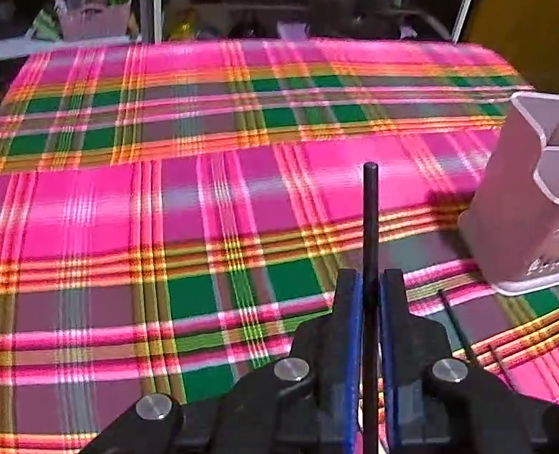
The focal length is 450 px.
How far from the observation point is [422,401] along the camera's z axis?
0.244 ft

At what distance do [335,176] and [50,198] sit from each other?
275 mm

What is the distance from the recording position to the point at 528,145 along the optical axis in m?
0.283

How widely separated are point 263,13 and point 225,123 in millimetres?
1238

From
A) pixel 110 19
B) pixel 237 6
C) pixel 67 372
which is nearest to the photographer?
pixel 67 372

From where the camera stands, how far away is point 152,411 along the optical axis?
3.01 inches

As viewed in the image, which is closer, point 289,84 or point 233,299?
point 233,299

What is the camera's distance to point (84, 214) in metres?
0.369

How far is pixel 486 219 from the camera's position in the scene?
0.355 m

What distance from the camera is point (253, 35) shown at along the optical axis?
1.569 metres

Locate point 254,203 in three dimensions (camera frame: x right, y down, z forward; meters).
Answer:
(-0.022, -0.020, 0.392)

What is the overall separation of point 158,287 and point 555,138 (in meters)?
0.358

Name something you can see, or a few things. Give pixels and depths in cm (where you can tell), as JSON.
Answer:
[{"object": "black chopstick", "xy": [370, 219]}, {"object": "plaid tablecloth", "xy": [177, 211], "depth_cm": 38.1}]

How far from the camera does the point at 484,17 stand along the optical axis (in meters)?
1.406

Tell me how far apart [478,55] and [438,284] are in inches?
19.91

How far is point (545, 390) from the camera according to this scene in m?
0.282

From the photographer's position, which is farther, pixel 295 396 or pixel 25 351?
pixel 25 351

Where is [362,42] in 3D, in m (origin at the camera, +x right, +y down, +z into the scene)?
(0.123, -0.286, 0.638)
